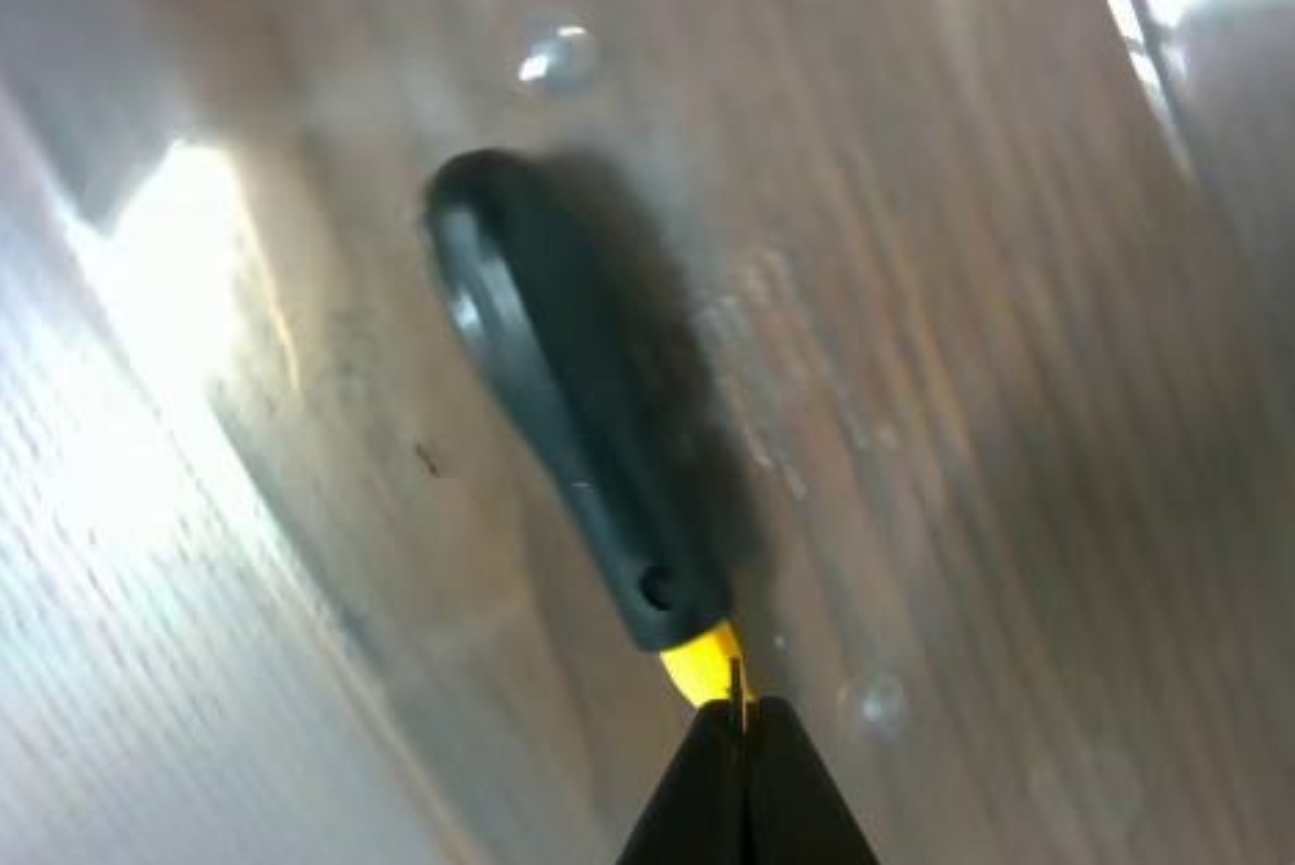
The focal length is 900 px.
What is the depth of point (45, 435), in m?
0.146
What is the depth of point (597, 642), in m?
0.157
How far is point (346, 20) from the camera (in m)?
0.134
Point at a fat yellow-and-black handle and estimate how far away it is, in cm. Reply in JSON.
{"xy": [531, 280], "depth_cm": 12.8}
